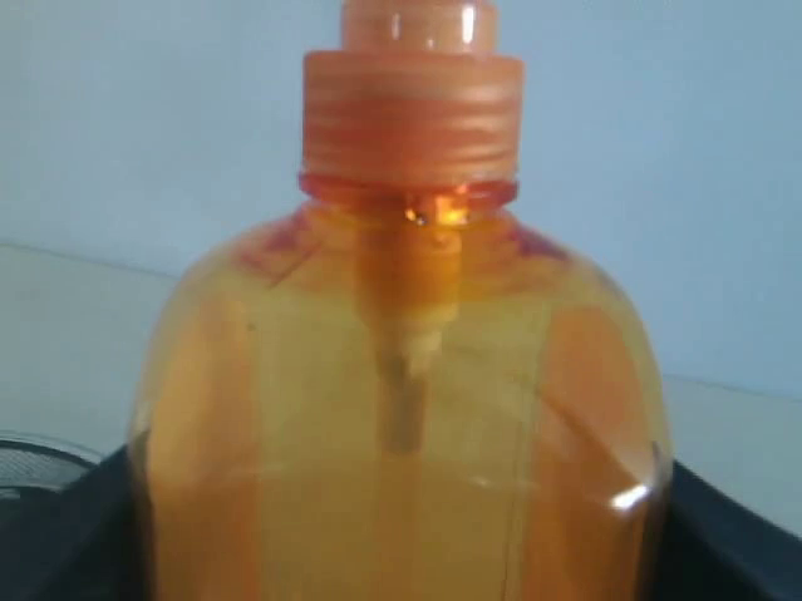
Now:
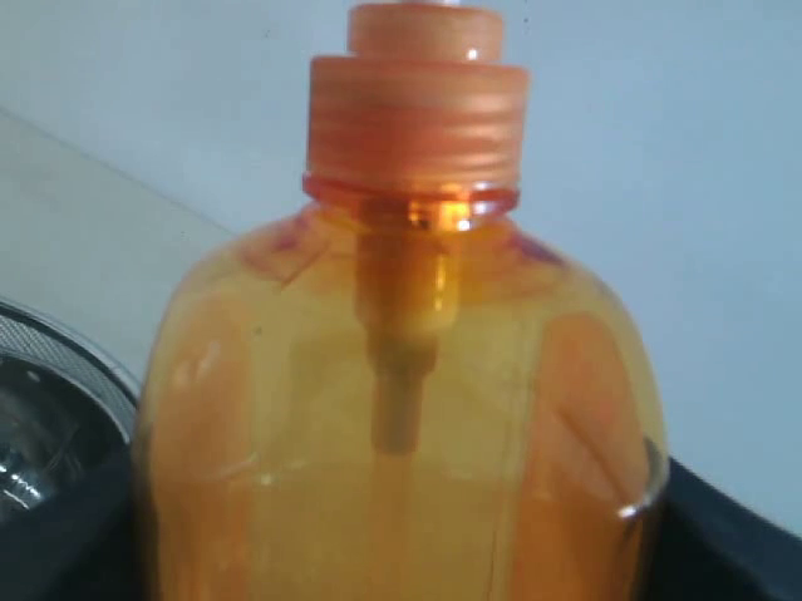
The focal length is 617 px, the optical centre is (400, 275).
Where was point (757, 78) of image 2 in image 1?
out of view
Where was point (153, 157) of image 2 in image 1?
[138, 243]
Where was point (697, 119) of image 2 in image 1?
[643, 37]
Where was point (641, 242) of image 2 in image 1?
[629, 178]
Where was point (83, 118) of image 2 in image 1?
[64, 227]
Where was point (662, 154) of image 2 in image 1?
[619, 84]
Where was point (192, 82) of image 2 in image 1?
[149, 161]
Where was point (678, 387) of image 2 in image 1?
[716, 311]
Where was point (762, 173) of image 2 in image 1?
[728, 70]
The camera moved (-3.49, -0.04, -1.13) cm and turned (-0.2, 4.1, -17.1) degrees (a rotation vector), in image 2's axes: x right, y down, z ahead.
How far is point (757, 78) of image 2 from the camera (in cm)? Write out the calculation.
In image 1: out of view, so can't triangulate
Depth by eye ≈ 39.3 cm
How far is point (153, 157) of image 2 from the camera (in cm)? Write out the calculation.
In image 1: (138, 243)
Lens distortion: small
Without the rotation = (138, 243) rotated by (0.2, -4.1, 17.1) degrees = (107, 155)
Disparity in x = 107 - 153 = -46 px
Pixels from centre = 107 - 400 = -293 px
Depth = (focal length · move right - pixels from centre · move ahead) / disparity = (617 · (-3.49) - (-293) · (-1.13)) / (-46) = (-2153.33 - 331.09) / (-46) = -2484.42 / (-46) = 54.0 cm
